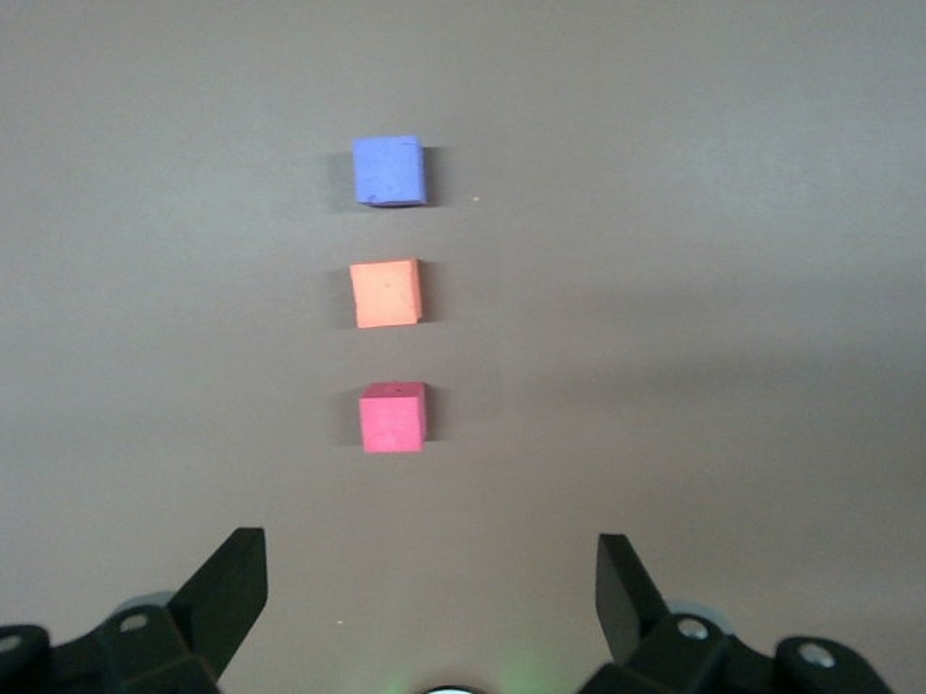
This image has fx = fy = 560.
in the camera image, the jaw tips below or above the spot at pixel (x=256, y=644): above
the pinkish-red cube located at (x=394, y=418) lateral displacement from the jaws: 6.6 cm left
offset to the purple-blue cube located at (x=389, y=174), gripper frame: 6.4 cm left / 19.9 cm up / 38.5 cm forward
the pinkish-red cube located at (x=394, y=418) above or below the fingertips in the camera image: above
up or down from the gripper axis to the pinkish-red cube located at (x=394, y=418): down
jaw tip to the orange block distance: 41.3 cm
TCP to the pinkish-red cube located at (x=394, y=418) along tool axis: 41.1 cm
